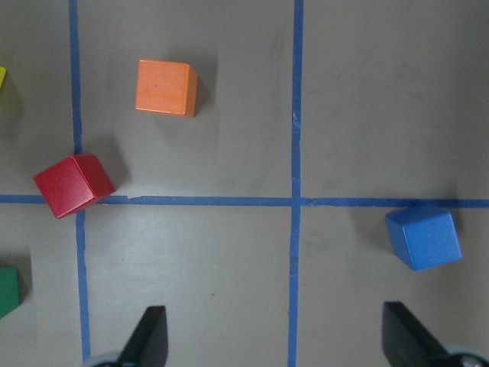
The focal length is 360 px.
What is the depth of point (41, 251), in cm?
41.4
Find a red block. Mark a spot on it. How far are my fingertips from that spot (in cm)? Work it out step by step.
Where the fingertips would meet: pixel (272, 311), depth ≈ 16.0 cm
Red block: pixel (73, 183), depth ≈ 35.2 cm
Forward = object depth - fingertip depth = 35.2 - 16.0 = 19.2 cm
Right of the fingertips ≈ -18.2 cm
Down from the fingertips ≈ -5.7 cm
Straight-line distance = sqrt(forward^2 + right^2 + down^2) = sqrt(19.2^2 + (-18.2)^2 + (-5.7)^2) = 27.1 cm
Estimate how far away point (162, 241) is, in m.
0.407
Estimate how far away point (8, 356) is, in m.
0.430
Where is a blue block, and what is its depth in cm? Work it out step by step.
Pixel: (422, 231)
Edges: (392, 244), (454, 229)
Size in pixels = sqrt((454 - 392)^2 + (244 - 229)^2) = 64 px
Actual size ≈ 6.4 cm
Distance from the camera = focal length * actual size / size in pixels = 360 * 6.4 / 64 = 36.0 cm
